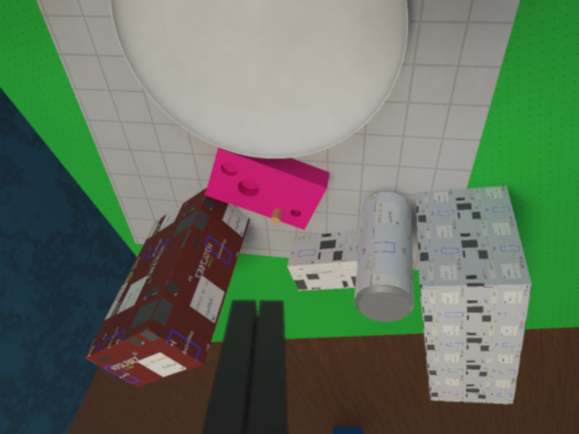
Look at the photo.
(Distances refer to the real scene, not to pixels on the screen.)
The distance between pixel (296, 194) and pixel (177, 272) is 0.14m.
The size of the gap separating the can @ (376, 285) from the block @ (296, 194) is 0.05m.
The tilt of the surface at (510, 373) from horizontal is 0 degrees.
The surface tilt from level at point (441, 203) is 90 degrees.
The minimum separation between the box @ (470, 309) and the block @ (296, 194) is 0.09m.
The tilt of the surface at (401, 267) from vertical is 0 degrees.
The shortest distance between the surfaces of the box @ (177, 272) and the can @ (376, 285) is 0.14m.
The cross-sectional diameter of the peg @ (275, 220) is 0.01m.
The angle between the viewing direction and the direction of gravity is 45 degrees.
